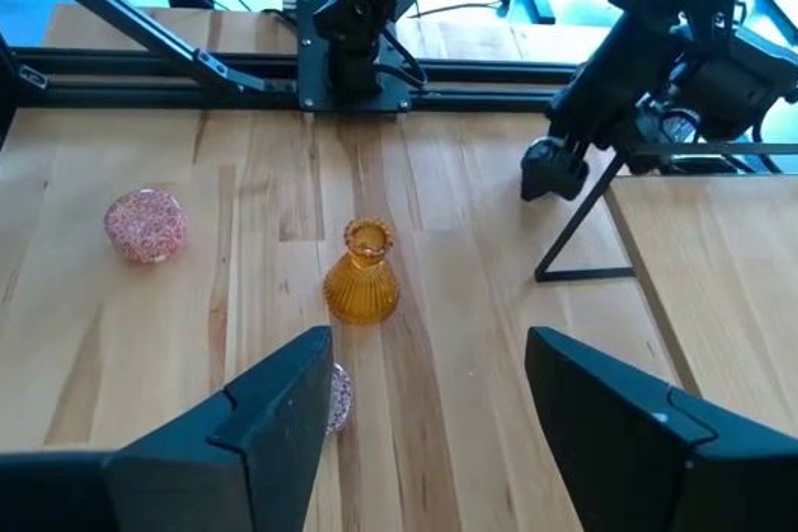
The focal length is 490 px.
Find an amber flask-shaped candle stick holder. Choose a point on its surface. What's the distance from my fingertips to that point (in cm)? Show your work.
Where the fingertips would meet: pixel (439, 343), depth ≈ 10.9 cm
Amber flask-shaped candle stick holder: pixel (360, 289), depth ≈ 41.9 cm
Ahead = object depth - fingertip depth = 41.9 - 10.9 = 31.0 cm
Right of the fingertips ≈ -3.7 cm
Down from the fingertips ≈ 0.6 cm
Total distance = √(ahead² + right² + down²) = √(31.0² + (-3.7)² + 0.6²) = 31.2 cm
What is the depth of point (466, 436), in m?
0.40
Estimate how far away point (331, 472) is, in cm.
36.9
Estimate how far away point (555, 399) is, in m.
0.09
